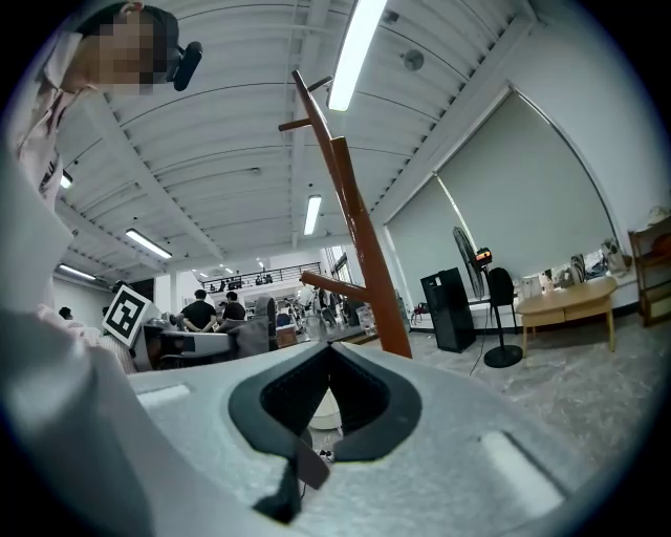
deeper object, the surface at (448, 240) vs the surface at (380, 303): the surface at (448, 240)
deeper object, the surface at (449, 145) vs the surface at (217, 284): the surface at (217, 284)
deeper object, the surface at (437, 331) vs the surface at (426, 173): the surface at (426, 173)
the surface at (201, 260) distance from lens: 3.31 m
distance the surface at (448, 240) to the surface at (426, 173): 1.15 m
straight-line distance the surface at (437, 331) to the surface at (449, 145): 2.62 m
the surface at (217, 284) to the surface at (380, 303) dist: 6.42 m
